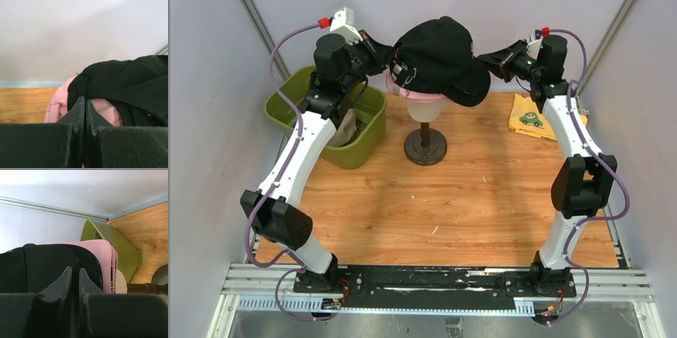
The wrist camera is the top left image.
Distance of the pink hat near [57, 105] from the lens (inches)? Around 7.1 inches.
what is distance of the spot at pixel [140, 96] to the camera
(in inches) Estimated at 5.3 inches.
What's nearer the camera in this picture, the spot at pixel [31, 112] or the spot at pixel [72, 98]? The spot at pixel [72, 98] is in front.
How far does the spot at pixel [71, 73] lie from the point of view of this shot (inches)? Approximately 26.6 inches.
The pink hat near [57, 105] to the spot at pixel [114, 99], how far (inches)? Close to 3.1 inches.
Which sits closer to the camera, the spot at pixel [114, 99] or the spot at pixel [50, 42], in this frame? The spot at pixel [114, 99] sits closer.
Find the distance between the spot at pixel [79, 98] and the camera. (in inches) 5.7 inches.
